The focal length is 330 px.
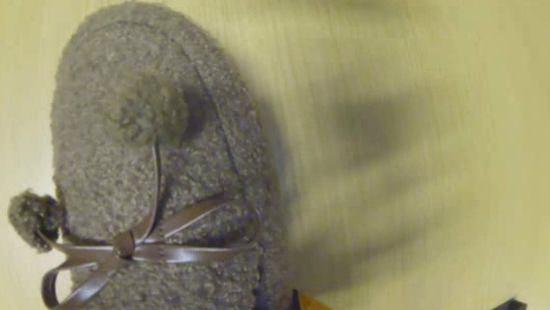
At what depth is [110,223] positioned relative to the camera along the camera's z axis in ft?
0.280

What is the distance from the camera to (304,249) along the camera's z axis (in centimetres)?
16.8

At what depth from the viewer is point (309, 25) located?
0.576 feet

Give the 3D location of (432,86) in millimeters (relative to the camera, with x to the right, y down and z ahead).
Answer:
(99, -51, 188)

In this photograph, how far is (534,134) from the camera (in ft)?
0.682

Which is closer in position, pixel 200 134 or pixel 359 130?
pixel 200 134

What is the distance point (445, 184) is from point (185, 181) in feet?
0.537

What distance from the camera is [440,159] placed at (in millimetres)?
187

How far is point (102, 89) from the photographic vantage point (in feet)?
0.298

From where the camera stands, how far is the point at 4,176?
0.139 meters

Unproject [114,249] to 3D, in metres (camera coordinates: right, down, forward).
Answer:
(-0.045, 0.030, 0.082)

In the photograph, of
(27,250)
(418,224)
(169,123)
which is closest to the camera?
(169,123)

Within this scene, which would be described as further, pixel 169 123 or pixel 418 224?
pixel 418 224

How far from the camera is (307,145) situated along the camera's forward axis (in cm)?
17.1

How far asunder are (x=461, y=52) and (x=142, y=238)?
23.0 cm

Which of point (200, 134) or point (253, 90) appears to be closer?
point (200, 134)

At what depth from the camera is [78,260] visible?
82mm

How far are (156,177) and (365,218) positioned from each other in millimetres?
126

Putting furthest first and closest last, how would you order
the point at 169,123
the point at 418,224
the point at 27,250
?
1. the point at 418,224
2. the point at 27,250
3. the point at 169,123

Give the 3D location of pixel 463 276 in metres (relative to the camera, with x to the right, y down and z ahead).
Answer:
(0.133, 0.095, 0.189)

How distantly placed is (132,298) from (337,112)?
0.463ft

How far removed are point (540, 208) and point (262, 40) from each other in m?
0.262

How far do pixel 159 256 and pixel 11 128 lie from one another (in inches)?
5.48
